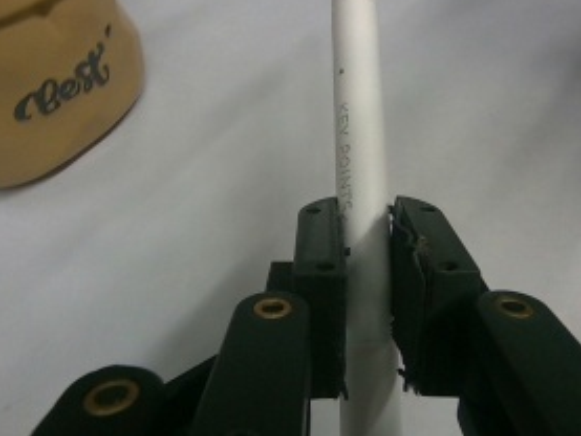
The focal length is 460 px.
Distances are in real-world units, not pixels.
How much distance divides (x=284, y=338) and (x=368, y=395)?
0.026 metres

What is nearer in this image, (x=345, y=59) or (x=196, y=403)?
(x=196, y=403)

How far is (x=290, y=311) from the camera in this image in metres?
0.068

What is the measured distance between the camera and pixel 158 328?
5.57 inches

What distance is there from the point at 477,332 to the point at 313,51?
0.166 m

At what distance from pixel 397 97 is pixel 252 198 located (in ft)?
0.261

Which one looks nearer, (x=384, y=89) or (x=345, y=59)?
(x=345, y=59)

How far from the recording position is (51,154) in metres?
0.155

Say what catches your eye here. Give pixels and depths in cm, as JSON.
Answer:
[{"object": "pen", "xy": [353, 181], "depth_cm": 9.2}, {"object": "holder", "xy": [5, 74], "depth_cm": 12.8}]

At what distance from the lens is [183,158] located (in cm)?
17.3

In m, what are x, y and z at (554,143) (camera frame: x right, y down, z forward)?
(0.113, -0.032, 0.186)

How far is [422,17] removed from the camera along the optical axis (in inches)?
8.70

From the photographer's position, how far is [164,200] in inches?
6.44

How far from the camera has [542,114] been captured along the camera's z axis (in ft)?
0.637

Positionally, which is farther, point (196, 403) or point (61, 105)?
point (61, 105)

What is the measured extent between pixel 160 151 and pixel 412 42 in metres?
0.126

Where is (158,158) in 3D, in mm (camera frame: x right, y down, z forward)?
(-48, -22, 172)

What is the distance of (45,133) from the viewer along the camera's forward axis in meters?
0.148
